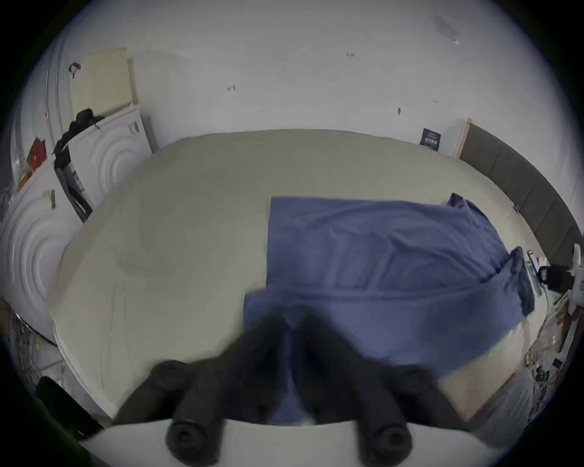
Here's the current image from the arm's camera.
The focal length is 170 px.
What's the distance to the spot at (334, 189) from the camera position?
around 36.3 cm

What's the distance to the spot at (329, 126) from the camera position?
around 85.6 cm

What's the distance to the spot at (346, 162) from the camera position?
around 47.4 cm

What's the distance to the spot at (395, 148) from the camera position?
around 64.5 cm

